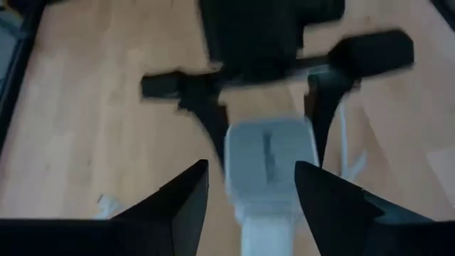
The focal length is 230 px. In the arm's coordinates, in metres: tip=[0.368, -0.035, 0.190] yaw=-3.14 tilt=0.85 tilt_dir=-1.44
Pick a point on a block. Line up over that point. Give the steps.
Block: pixel (264, 229)
Going straight down, the gripper lands at: (254, 191)
Error right in the picture ≈ 0.005 m
Error up in the picture ≈ -0.022 m
Picture right, in the arm's axes = (cos(yaw), sin(yaw)) = (cos(-3.14), sin(-3.14)) = (-1.000, -0.002)
Picture up, in the arm's axes = (-sin(yaw), cos(yaw)) = (0.002, -1.000)
Move = error right × picture right + error up × picture up = 0.005 × (-1.000, -0.002) + (-0.022) × (0.002, -1.000) = (-0.005, 0.022) m
Target = tip + move = (0.368, -0.035) + (-0.005, 0.022) = (0.363, -0.013) m
Distance to move = √((-0.005)² + 0.022²) = 0.023 m
Lined up before moving (within 0.02 m)? 0.023 ≥ 0.02, so no
